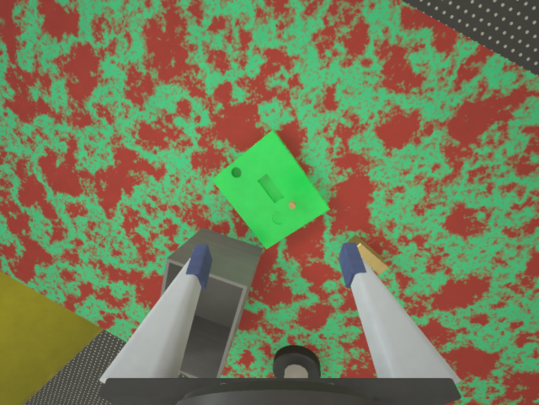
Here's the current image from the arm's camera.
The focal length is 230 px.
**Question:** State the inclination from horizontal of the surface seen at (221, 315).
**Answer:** about 0 deg

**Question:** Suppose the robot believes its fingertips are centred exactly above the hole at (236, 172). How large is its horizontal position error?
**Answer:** about 0.086 metres

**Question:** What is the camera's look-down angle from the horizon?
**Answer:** about 72 deg

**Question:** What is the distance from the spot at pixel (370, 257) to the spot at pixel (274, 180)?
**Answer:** about 0.176 metres

